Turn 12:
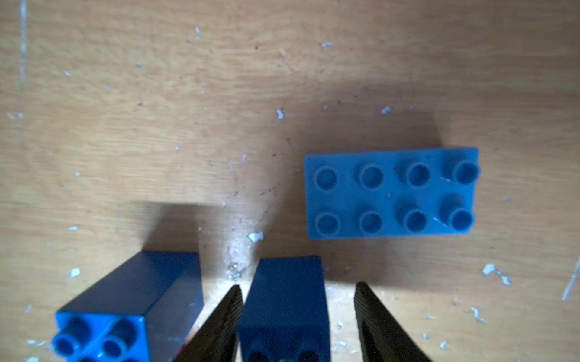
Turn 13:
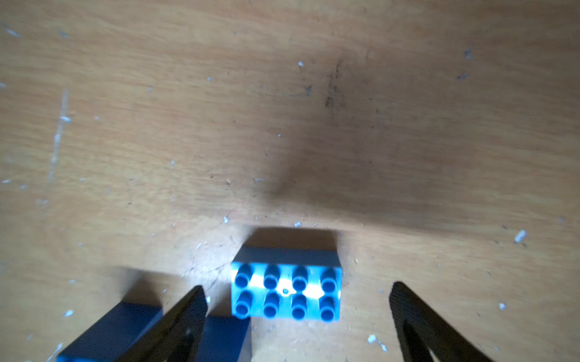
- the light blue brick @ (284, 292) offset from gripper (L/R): left 0.6 centimeters
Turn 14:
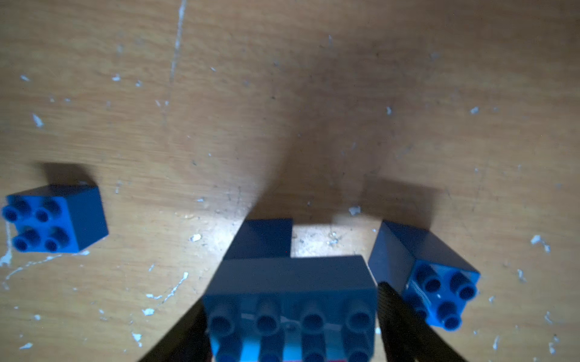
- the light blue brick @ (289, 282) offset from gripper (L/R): left 0.2 centimeters
